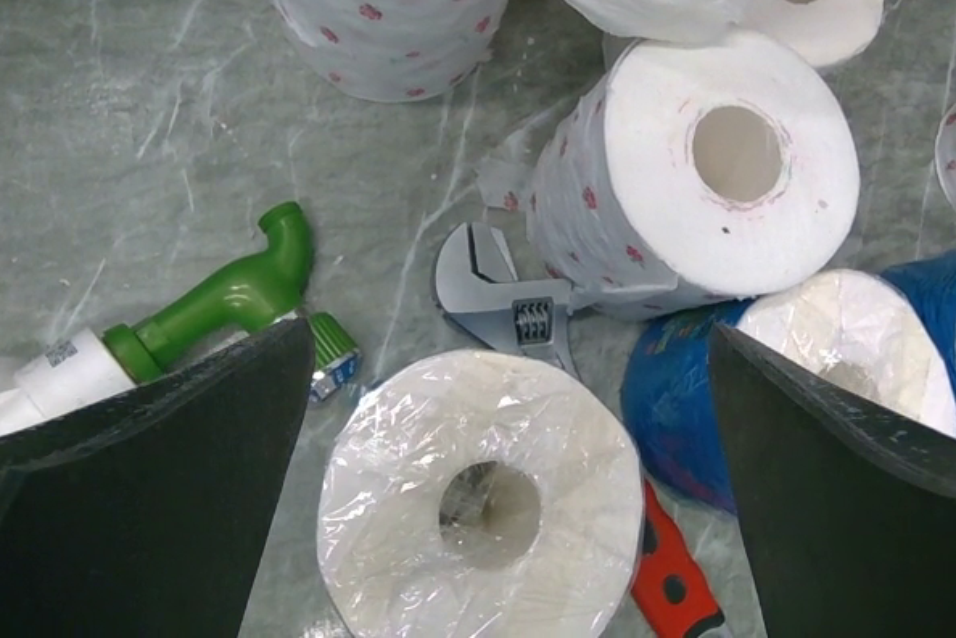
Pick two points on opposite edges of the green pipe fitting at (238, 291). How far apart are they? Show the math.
True size ≈ 9.1 cm
Opposite edges: (128, 373), (311, 238)
Size in the image = √((311 - 128)² + (373 - 238)²) = 227 px
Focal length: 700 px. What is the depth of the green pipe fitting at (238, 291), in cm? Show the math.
Depth = focal length · true size / size in the image = 700 · 9.1 / 227 = 28.1 cm
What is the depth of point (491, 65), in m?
0.372
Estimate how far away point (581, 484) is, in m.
0.239
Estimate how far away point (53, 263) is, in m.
0.300
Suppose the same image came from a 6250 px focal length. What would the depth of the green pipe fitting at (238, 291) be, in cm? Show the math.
Depth = focal length · true size / size in the image = 6250 · 9.1 / 227 = 250.6 cm
